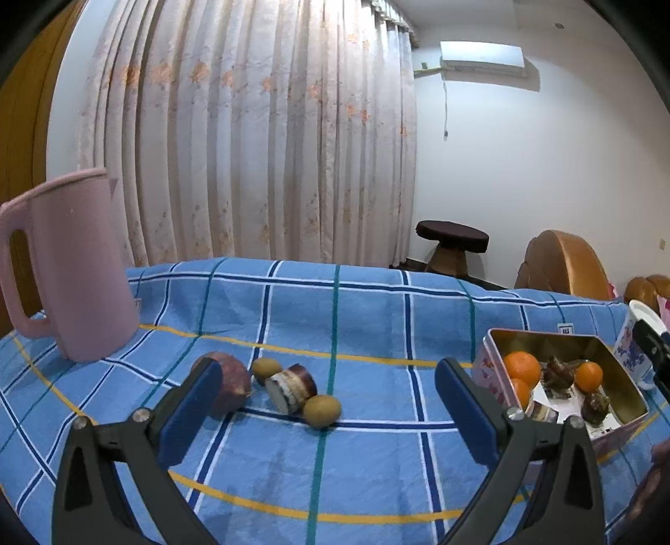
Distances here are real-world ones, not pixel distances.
I'd like to know the distance between the spot at [477, 379] and the spot at [269, 159].
Answer: 45.5 in
Does the spot at [269, 159] fall at a range of less than 30 in from the camera? (Y/N)
Answer: N
What is the depth value of the spot at [349, 165]?
Answer: 57.1 in
What's the camera depth reading for the spot at [241, 427]?
Answer: 6.7 in
Guess how far the spot at [477, 379] is from the lens.
Answer: 8.3 in
Report the depth value at the spot at [446, 472].
Answer: 5.2 in
Depth reading at the spot at [519, 200]?
Answer: 67.6 in
I'd like the distance from the camera to the spot at [517, 118].
Answer: 55.8 in
